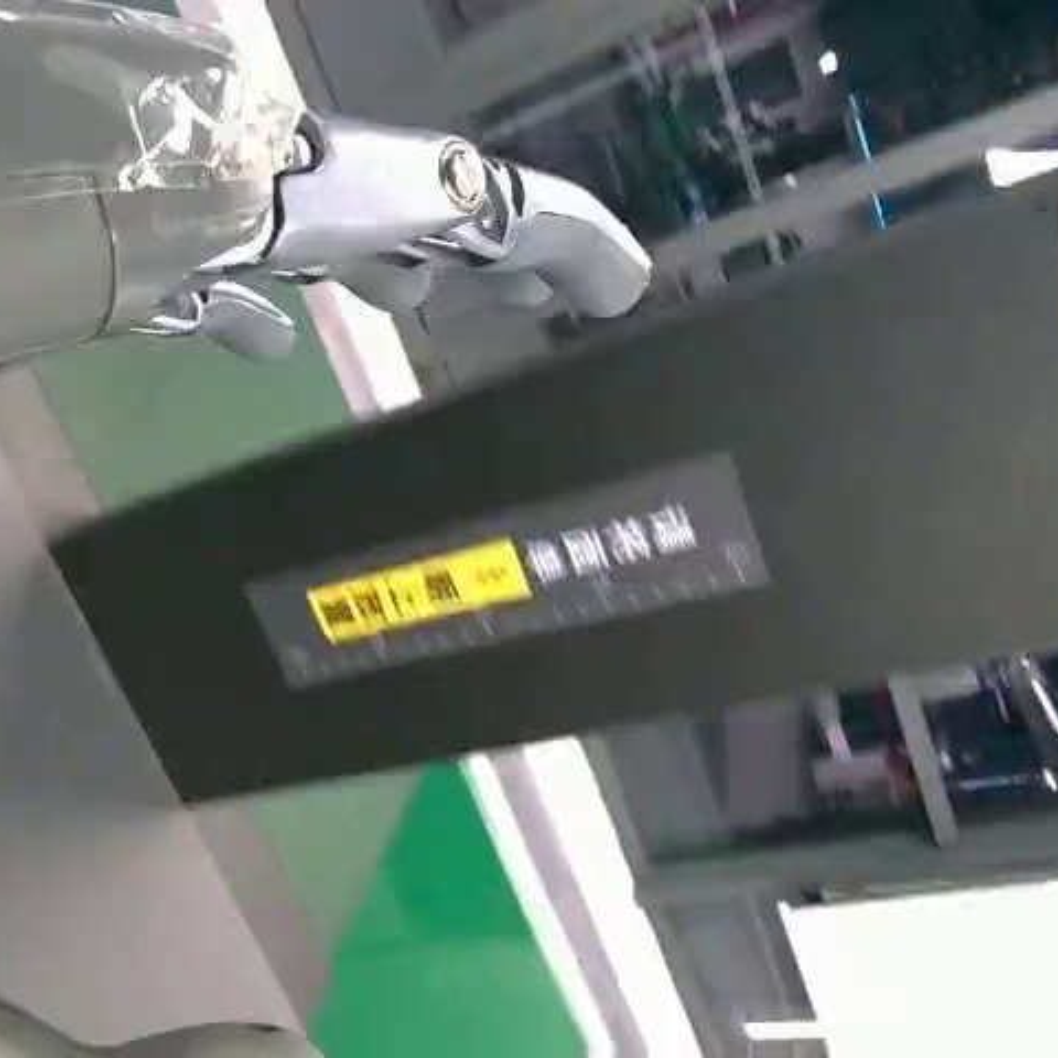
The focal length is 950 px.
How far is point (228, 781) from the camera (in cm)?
45.2
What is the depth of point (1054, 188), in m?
0.27
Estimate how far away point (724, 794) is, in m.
3.06
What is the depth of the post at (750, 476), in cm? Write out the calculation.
Actual span ≈ 14.5 cm
Endpoints: (688, 307), (827, 686)
Span in pixels = sqrt((827 - 688)^2 + (686 - 307)^2) = 404 px
Distance = focal length * actual span / span in pixels = 950 * 14.5 / 404 = 34.1 cm
